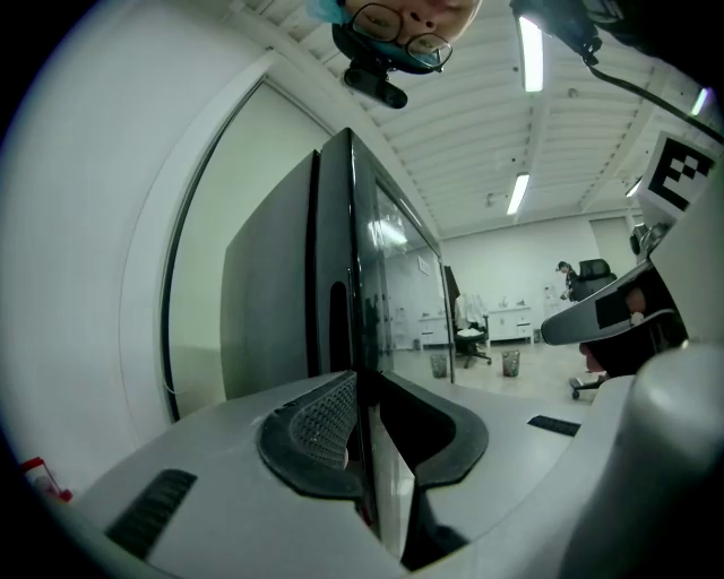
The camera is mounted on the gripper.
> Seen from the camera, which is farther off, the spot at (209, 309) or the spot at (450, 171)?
spot at (450, 171)
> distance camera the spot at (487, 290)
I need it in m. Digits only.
3.36
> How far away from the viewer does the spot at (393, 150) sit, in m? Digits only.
1.98
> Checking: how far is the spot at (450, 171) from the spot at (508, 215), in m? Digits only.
2.30
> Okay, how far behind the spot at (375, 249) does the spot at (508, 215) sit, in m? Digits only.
3.10
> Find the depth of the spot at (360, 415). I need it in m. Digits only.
0.09
